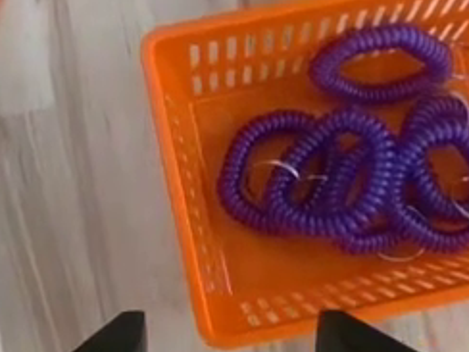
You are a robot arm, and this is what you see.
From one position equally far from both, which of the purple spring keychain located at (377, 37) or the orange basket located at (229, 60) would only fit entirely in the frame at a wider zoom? the orange basket
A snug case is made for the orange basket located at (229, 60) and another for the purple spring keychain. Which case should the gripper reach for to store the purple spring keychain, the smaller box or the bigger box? the smaller box
